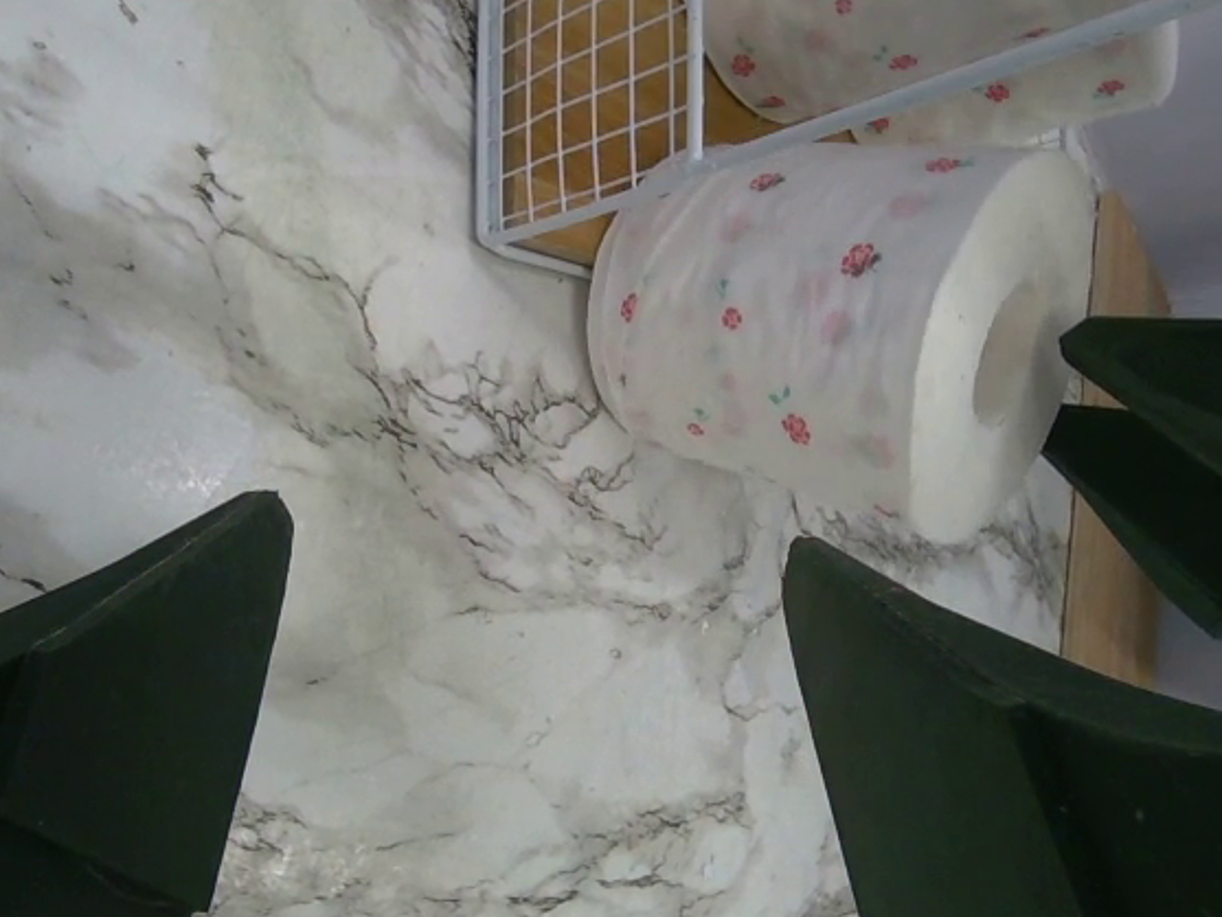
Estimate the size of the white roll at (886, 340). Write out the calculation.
Physical size ~ 13.7 cm
Edge pixels: (591, 325), (1056, 349)
Size in the image = sqrt((1056 - 591)**2 + (349 - 325)**2) = 466 px
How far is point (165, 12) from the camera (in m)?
0.201
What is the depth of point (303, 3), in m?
0.225
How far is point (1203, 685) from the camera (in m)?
0.755
